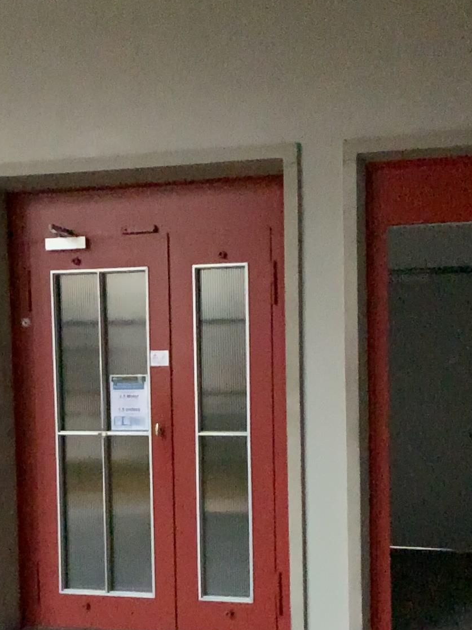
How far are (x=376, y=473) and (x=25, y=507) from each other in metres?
1.92

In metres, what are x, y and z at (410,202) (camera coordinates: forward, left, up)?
(4.28, -0.81, 0.52)

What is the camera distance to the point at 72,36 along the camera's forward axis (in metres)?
4.55

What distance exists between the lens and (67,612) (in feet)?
15.5

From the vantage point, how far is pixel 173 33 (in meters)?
4.45

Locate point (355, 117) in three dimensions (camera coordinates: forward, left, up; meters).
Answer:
(4.25, -0.55, 0.91)

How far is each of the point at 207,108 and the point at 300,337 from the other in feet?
3.89

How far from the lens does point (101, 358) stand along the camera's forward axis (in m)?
4.75

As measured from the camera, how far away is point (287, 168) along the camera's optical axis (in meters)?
4.35

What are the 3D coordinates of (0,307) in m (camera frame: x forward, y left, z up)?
(4.81, 1.27, 0.04)

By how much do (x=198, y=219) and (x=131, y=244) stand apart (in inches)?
15.1

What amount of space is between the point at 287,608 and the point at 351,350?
53.7 inches

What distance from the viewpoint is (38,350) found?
4818mm

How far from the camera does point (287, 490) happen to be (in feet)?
14.8

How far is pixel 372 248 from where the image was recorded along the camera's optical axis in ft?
14.0

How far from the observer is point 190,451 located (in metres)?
4.65
